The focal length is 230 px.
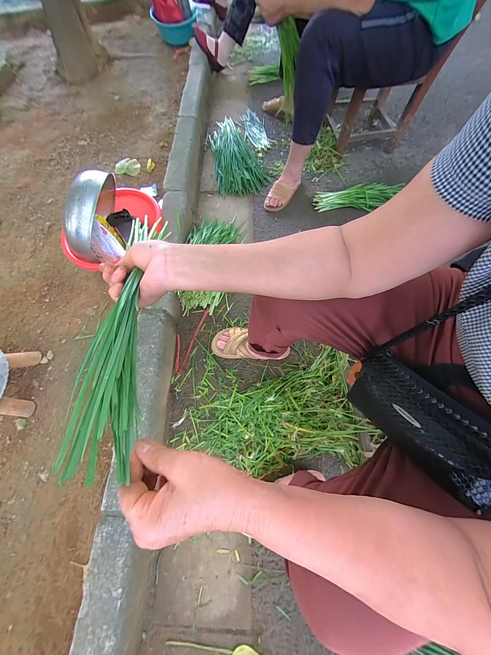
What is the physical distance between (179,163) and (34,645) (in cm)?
151.0

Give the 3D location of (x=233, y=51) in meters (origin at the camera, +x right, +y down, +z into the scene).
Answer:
(-0.078, -1.784, 1.505)

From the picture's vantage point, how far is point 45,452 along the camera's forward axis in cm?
69.4

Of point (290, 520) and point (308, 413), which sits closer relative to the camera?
point (290, 520)

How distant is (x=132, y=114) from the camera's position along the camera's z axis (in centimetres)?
139.0

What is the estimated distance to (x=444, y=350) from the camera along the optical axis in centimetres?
31.4

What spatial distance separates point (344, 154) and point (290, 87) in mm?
395

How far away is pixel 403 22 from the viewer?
0.657 metres

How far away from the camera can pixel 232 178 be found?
105.5 centimetres

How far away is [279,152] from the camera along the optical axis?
3.751 feet

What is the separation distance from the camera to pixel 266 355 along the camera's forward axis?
2.108ft

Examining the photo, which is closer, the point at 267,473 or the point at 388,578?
the point at 388,578

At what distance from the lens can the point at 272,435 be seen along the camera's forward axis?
2.140ft

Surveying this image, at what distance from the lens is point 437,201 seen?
204 millimetres

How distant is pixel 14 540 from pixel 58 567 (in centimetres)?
14.7

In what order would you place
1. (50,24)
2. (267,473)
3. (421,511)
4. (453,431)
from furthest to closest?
(50,24) > (267,473) > (453,431) > (421,511)

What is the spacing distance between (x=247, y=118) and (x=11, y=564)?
200.2cm

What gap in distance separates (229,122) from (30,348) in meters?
1.356

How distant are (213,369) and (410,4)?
3.830ft

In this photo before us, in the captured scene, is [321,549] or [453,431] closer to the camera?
[321,549]

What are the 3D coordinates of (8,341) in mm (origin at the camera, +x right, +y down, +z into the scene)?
(-864, 51, 848)

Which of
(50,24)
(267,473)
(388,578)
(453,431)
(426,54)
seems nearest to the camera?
(388,578)

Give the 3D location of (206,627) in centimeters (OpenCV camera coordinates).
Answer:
(-9.2, 70.2, 54.6)
